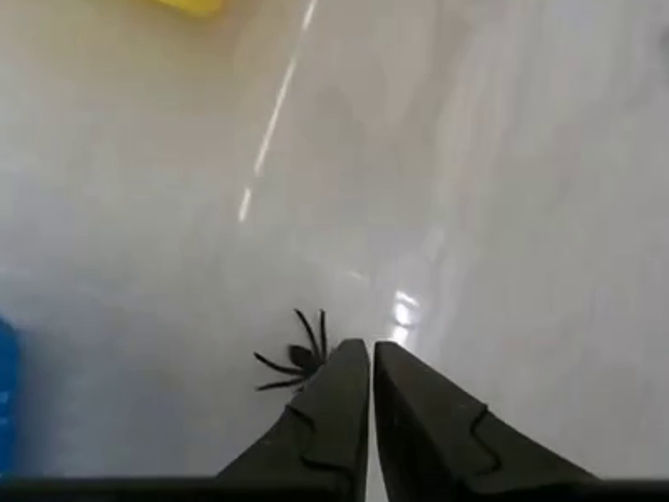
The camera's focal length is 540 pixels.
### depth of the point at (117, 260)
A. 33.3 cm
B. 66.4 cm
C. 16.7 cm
C

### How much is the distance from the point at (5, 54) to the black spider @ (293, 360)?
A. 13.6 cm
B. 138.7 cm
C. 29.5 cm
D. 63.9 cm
A

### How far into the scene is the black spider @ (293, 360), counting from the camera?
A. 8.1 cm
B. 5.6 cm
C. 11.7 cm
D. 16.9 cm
D

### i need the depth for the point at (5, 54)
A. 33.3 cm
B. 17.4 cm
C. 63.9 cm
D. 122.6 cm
B

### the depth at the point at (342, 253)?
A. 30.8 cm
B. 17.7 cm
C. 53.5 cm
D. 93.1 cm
B

